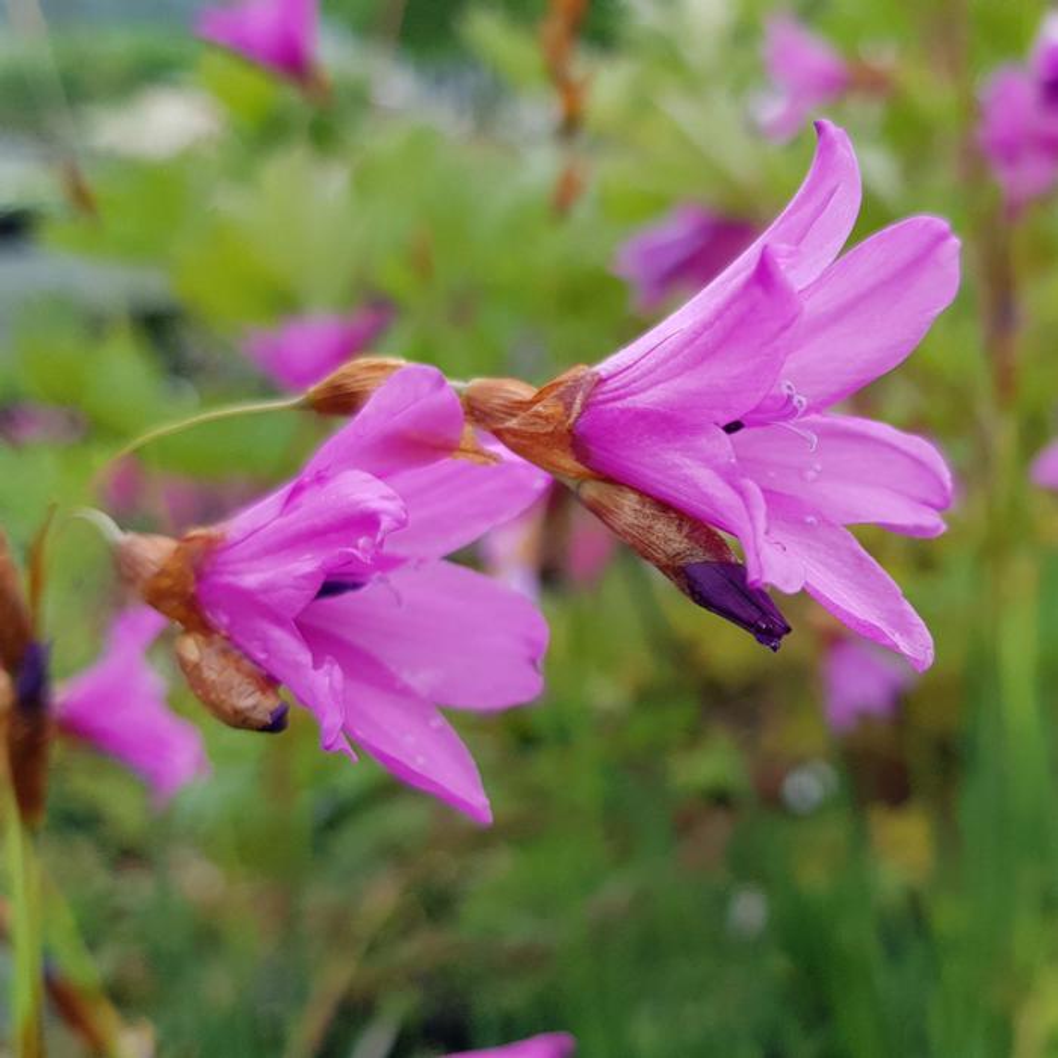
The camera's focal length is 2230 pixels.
**Question:** What is the real-world size of the pink flower @ (777,399) at its longest?
**Answer:** Somewhere around 39 millimetres.

**Question:** How far is the pink flower @ (777,399) from me, looking through this camera?
**Answer:** Somewhere near 163 millimetres.

